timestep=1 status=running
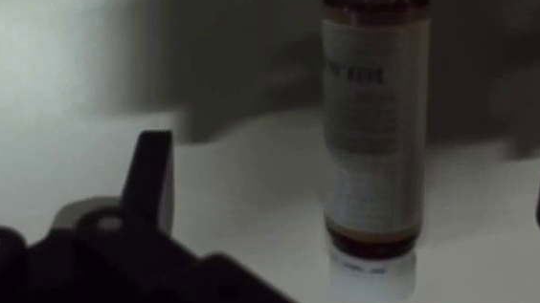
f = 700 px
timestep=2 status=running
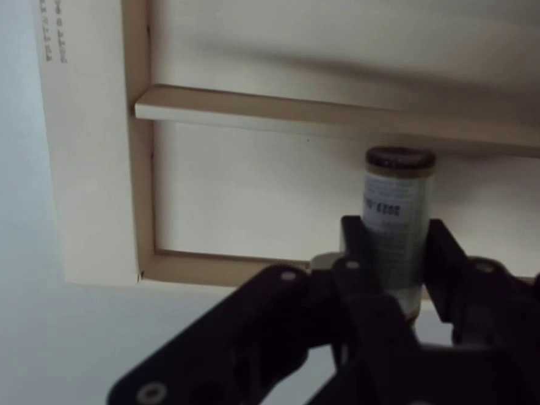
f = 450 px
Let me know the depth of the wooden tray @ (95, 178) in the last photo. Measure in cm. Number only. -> 21.0
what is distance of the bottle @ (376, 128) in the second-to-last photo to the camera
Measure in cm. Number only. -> 15.7
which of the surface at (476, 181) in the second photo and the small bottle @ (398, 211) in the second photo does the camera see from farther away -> surface at (476, 181) in the second photo
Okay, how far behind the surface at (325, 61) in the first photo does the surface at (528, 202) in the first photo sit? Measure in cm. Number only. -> 3.2
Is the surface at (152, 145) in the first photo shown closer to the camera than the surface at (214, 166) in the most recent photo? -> Yep.
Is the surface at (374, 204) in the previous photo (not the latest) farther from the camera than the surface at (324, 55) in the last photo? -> Nope.
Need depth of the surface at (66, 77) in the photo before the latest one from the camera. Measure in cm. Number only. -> 17.0
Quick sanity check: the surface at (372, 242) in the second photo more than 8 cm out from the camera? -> Yep.
